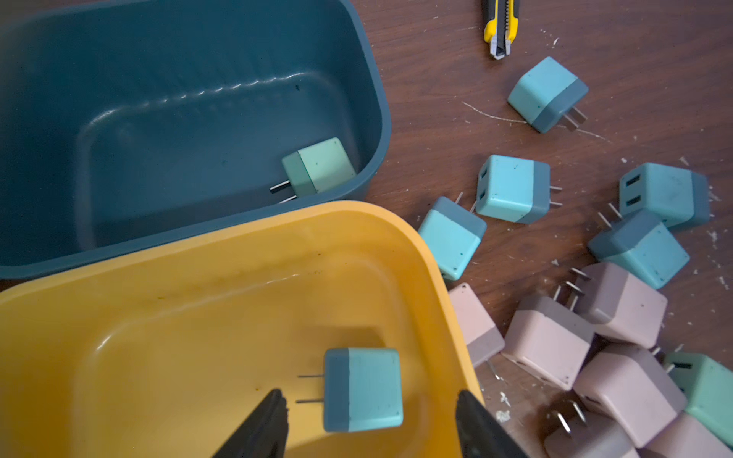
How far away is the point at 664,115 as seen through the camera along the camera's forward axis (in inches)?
9.75

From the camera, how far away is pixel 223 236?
0.445 ft

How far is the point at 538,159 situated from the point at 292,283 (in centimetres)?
23.4

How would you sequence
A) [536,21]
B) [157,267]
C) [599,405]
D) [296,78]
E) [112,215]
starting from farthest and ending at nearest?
[536,21] → [296,78] → [112,215] → [599,405] → [157,267]

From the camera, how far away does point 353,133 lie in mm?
224

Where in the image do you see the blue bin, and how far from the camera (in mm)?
[191, 95], 226 mm

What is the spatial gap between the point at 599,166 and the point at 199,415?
36.7 centimetres

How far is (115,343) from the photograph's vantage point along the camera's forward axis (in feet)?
0.575

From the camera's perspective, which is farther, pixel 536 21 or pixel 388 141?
pixel 536 21

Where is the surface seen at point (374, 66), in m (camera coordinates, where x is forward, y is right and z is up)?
(0.167, 0.005, 0.111)

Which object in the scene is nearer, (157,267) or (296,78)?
(157,267)

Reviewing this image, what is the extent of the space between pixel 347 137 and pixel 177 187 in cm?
14.5

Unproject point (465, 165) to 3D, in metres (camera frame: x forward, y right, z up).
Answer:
(0.225, 0.087, 0.069)

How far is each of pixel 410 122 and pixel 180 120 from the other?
203mm

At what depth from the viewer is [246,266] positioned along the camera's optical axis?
0.169 meters

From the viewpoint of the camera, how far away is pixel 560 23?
0.272 metres

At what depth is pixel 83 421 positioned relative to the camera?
16.1 cm

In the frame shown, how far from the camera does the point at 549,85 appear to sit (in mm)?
219
